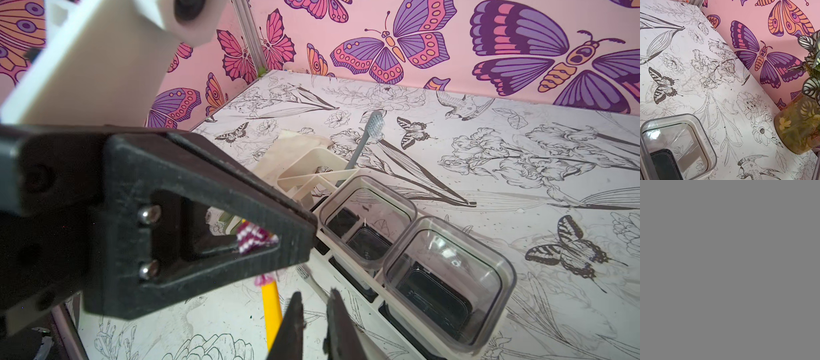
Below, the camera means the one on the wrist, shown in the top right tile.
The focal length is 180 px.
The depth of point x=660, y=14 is twenty-two inches.
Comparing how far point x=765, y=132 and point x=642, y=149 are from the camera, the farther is point x=765, y=132.
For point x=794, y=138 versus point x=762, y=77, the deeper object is point x=762, y=77.
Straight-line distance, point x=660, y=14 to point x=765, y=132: seventeen inches.
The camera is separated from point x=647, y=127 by eight inches.
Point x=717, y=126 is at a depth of sixteen inches.
